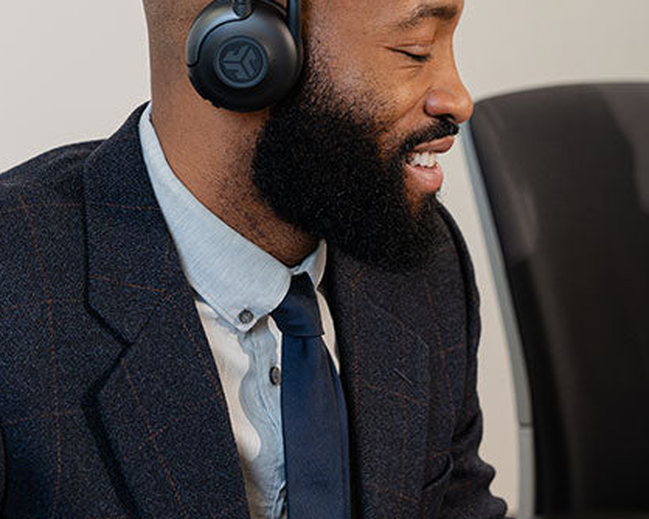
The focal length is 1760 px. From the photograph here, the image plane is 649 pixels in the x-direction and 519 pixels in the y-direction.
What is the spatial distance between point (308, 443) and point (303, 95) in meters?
0.24

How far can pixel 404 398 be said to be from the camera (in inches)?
50.8

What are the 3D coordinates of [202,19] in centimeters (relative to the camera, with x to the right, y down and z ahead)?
(-8, -15, 114)

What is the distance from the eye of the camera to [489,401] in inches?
121

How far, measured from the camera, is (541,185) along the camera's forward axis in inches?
69.3

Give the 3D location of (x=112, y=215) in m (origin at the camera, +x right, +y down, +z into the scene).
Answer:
(-0.14, -0.03, 1.19)

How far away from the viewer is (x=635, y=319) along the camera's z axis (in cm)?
179

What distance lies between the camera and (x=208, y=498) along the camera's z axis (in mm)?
1143

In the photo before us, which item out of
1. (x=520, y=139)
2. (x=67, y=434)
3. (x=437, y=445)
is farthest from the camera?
(x=520, y=139)

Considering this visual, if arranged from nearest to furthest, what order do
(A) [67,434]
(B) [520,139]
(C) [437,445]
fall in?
(A) [67,434]
(C) [437,445]
(B) [520,139]

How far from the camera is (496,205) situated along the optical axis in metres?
1.72

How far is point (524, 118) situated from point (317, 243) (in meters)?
0.54

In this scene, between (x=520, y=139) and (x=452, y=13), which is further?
(x=520, y=139)

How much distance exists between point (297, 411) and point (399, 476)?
10 cm

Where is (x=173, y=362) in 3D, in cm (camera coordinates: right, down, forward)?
(-10, 7, 115)

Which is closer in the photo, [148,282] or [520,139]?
[148,282]

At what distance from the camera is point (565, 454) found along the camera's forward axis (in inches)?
68.2

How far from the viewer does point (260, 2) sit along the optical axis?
1137 millimetres

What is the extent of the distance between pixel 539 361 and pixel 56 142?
103 centimetres

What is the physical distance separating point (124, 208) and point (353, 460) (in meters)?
0.24

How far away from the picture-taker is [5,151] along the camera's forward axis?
2478mm

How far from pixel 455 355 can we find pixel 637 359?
47 cm
